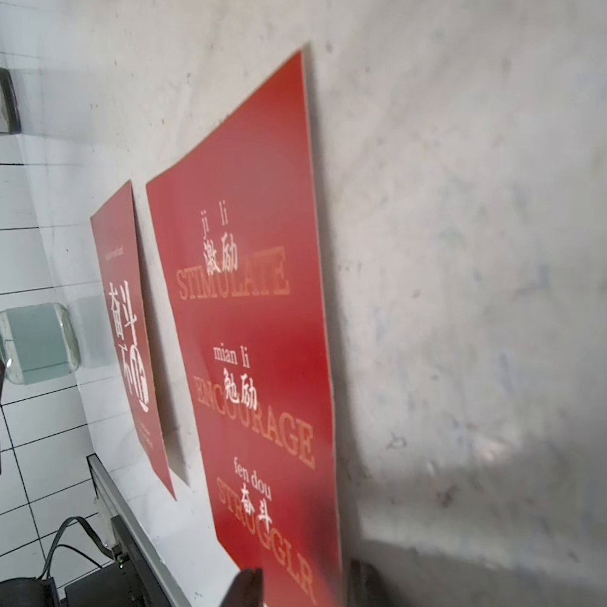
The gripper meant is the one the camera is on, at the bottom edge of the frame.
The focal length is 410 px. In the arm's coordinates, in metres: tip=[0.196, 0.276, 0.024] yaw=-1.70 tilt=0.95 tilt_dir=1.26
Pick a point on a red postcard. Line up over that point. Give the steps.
Red postcard: at (115, 230)
Spot straight below the gripper: (333, 573)
Error right in the image ≈ -0.171 m
Error up in the image ≈ 0.071 m
Image right, in the arm's axes = (cos(yaw), sin(yaw)) = (cos(-1.70), sin(-1.70)) = (-0.129, -0.992)
Image up, in the arm's axes = (-sin(yaw), cos(yaw)) = (0.992, -0.129)
Move = error right · image right + error up · image up = -0.171 · (-0.129, -0.992) + 0.071 · (0.992, -0.129) = (0.092, 0.160) m
Goal = tip + move = (0.196, 0.276) + (0.092, 0.160) = (0.288, 0.436) m
Length of the move = √(0.092² + 0.160²) = 0.185 m
Already lined up (within 0.02 m)? 0.185 ≥ 0.02, so no
